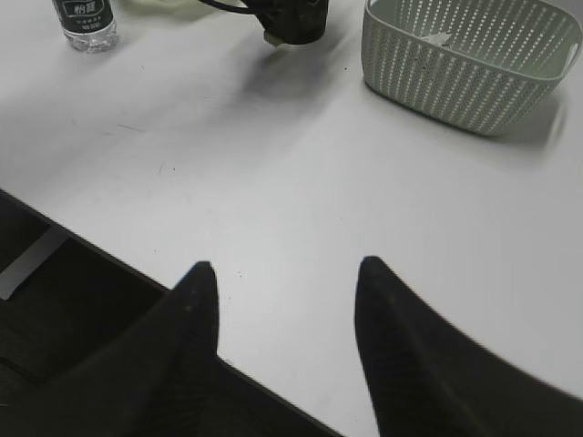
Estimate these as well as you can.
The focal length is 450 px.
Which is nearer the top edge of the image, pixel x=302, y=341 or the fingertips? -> The fingertips.
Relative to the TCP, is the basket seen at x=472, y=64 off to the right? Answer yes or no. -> Yes.
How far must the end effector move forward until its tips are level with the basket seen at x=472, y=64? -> 31.9 cm.
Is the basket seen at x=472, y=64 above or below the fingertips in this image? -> Above.
